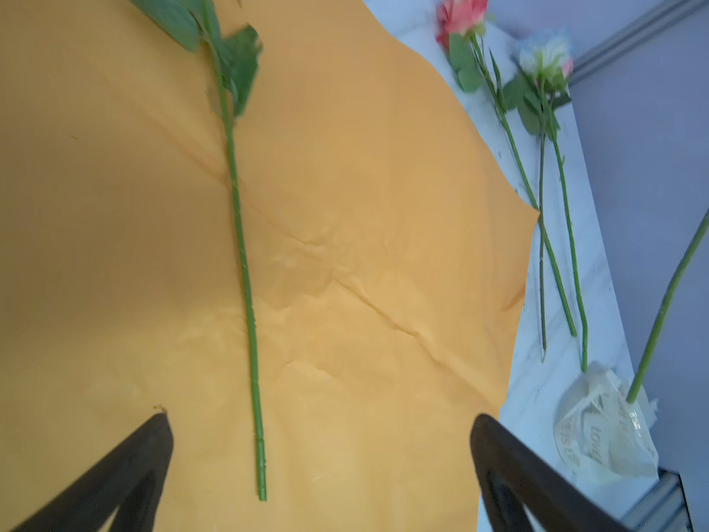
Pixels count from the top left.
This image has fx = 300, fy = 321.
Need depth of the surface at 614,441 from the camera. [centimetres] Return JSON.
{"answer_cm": 42.4}
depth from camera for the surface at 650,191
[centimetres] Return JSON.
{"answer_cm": 59.7}
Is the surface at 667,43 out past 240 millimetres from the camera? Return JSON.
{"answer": true}
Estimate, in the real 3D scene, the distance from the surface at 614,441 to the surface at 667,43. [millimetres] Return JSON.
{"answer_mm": 629}
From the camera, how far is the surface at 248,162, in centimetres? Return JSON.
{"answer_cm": 23.5}
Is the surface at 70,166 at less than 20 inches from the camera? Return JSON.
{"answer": true}
